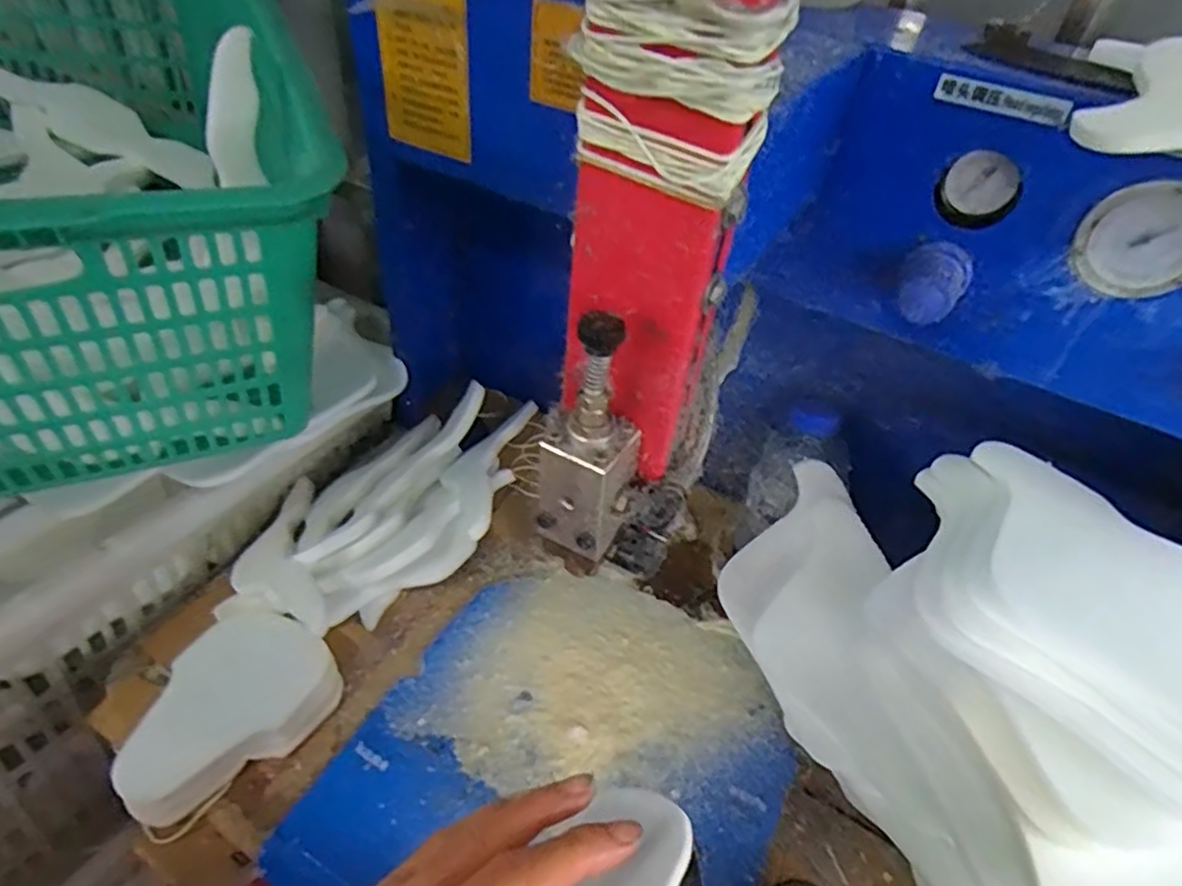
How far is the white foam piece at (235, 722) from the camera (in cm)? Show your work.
Edge pixels: (125, 807), (321, 637)
Physical size: about 19.0 cm
Size in pixels = sqrt((321 - 125)^2 + (807 - 637)^2) = 259 px
Focal length: about 680 px
Distance from the camera = focal length * physical size / size in pixels = 680 * 19.0 / 259 = 49.9 cm
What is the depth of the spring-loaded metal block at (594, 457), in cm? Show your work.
Edge pixels: (624, 323), (560, 555)
Physical size: about 11.0 cm
Size in pixels = sqrt((624 - 560)^2 + (555 - 323)^2) = 241 px
Distance from the camera = focal length * physical size / size in pixels = 680 * 11.0 / 241 = 31.0 cm
